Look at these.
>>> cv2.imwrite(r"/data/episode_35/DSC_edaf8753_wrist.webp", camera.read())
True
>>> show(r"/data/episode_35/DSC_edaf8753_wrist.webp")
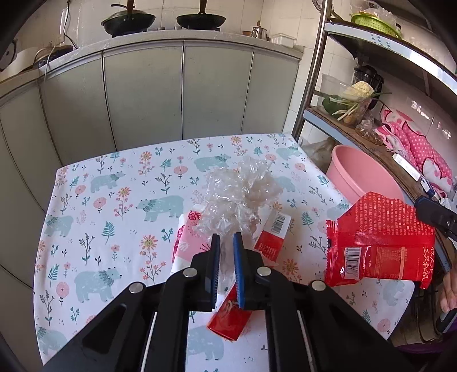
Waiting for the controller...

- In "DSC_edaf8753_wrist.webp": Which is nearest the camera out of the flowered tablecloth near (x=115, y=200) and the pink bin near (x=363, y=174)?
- the flowered tablecloth
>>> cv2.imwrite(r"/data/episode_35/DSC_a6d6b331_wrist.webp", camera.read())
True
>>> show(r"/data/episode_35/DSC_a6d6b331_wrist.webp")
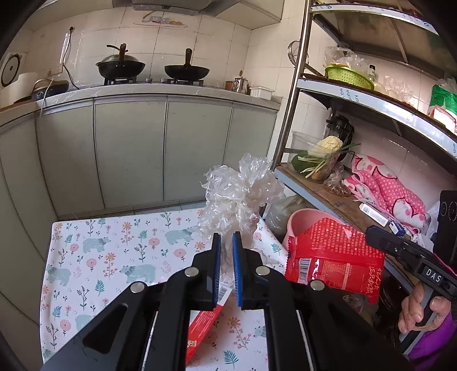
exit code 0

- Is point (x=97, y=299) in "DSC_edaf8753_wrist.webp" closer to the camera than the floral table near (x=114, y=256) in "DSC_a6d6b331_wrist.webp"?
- yes
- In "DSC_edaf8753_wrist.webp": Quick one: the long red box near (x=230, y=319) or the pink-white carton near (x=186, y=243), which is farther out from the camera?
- the pink-white carton
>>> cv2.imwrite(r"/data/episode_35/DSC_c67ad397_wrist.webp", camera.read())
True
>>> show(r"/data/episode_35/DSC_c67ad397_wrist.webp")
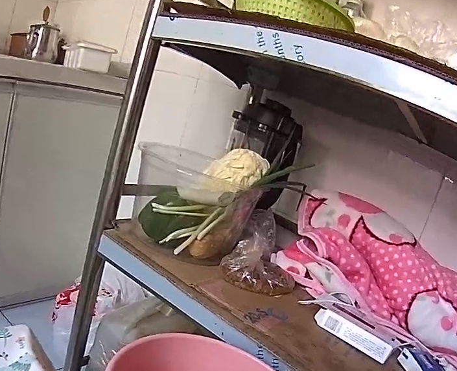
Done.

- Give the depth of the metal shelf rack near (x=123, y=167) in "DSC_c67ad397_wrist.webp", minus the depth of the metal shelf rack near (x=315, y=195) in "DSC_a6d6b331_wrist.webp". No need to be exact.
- 0.11 metres
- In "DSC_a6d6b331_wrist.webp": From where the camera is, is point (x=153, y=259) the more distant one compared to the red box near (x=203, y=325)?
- yes
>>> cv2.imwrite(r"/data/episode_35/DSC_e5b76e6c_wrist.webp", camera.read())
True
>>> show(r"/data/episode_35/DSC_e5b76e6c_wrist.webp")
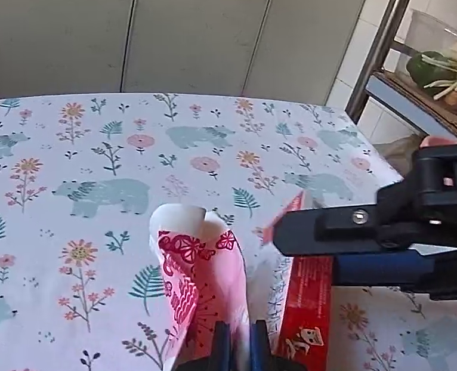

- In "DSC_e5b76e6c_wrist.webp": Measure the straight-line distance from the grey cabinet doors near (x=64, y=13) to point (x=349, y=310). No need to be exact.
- roughly 0.92 metres
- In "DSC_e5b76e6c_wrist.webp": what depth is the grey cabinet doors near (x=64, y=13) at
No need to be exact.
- roughly 0.79 metres
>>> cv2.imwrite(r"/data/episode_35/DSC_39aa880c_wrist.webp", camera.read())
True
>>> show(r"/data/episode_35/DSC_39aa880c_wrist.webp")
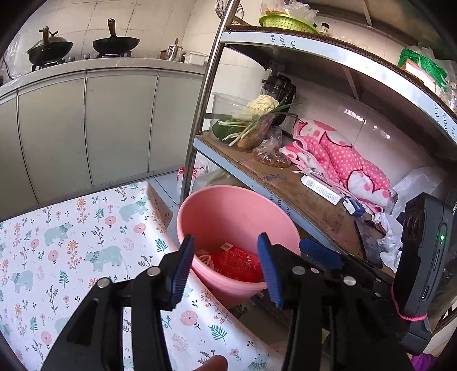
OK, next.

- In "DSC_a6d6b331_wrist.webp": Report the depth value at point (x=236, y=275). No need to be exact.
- roughly 0.08 metres
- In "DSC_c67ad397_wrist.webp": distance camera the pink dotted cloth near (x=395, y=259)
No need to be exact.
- roughly 0.69 metres
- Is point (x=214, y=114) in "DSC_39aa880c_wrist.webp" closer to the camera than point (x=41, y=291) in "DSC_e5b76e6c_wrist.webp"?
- no
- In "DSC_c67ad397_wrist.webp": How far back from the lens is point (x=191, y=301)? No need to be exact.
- roughly 0.57 metres
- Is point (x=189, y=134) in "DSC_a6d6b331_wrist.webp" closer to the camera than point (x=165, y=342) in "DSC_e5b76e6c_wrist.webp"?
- no
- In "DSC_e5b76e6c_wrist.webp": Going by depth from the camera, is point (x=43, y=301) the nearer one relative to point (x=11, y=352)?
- no
